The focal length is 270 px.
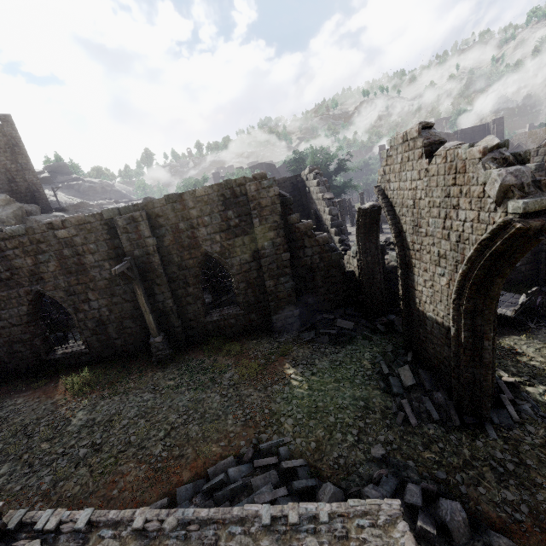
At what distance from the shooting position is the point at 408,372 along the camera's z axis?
8.76 m

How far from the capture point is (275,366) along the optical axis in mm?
10734

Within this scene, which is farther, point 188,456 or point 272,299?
point 272,299

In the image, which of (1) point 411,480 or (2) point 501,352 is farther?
(2) point 501,352

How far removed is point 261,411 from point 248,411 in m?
0.41

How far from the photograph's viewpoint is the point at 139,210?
1143cm

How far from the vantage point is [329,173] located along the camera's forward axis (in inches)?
1638

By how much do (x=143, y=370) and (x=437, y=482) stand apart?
10821 millimetres

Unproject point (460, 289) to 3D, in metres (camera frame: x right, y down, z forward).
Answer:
(4.39, 0.39, 6.40)

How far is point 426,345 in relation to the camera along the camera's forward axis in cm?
873

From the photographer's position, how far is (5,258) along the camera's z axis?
37.6 feet

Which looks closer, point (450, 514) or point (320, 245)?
point (450, 514)

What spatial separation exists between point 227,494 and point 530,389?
8911 mm

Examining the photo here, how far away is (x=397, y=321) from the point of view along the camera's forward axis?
1212 centimetres

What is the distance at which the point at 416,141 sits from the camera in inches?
275

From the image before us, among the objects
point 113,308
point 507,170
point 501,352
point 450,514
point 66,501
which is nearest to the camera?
point 507,170

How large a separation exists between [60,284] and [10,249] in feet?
7.45

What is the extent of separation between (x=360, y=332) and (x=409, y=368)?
129 inches

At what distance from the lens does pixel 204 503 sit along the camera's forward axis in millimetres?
5992

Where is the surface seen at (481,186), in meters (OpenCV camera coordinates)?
(4.11, -1.70, 5.38)

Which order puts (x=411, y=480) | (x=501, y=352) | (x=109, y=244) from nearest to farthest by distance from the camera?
(x=411, y=480) → (x=501, y=352) → (x=109, y=244)

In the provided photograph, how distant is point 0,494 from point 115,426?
2.75 metres

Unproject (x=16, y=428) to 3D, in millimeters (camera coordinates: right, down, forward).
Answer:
(-8686, 5275, 9250)
